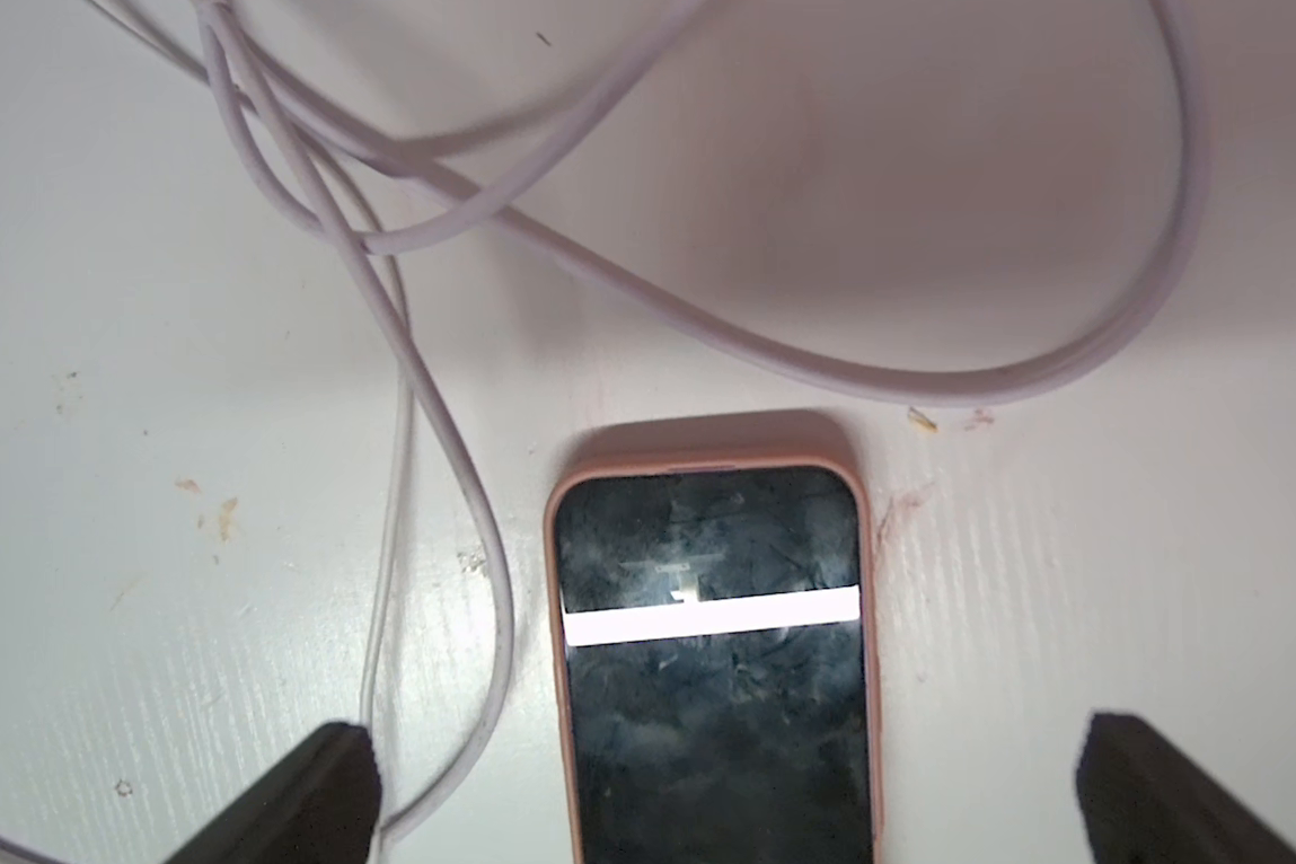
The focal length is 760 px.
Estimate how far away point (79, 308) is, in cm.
17.7
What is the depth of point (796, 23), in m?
0.168
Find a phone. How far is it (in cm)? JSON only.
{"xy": [712, 625], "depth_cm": 17.7}
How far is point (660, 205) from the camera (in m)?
0.173
